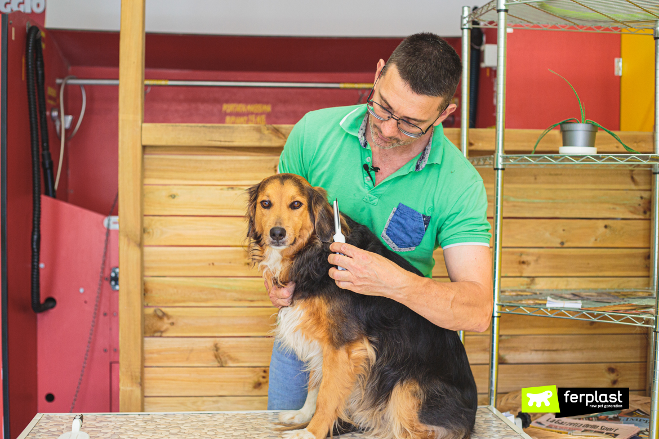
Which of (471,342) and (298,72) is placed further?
(298,72)

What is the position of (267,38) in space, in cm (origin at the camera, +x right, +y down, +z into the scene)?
(-41, -121, 320)

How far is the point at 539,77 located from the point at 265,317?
2.06 meters

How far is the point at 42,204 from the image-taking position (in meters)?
2.55

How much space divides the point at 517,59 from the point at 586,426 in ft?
6.38

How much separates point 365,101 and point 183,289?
76.1 inches

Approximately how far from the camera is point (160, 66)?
3.53 m

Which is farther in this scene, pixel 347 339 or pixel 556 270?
pixel 556 270

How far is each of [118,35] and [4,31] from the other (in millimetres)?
892

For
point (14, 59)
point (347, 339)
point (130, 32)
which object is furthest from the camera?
point (14, 59)

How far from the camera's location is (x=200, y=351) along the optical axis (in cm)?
233

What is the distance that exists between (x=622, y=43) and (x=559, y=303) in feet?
5.51

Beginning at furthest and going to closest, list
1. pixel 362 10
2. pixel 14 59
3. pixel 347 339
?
1. pixel 362 10
2. pixel 14 59
3. pixel 347 339

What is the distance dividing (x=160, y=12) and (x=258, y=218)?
7.39 feet

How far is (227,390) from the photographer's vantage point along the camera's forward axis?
2.34 metres

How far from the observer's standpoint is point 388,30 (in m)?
3.19

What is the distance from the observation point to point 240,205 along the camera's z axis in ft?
7.52

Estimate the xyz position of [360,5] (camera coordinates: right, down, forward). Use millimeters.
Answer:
(207, -1417, 3189)

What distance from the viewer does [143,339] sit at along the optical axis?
88.1 inches

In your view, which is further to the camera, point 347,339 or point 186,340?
point 186,340

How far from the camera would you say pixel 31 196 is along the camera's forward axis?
2547 millimetres

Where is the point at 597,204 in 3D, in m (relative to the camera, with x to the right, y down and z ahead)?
(1.37, -0.08, 2.46)

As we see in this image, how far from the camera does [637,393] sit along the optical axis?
8.16ft
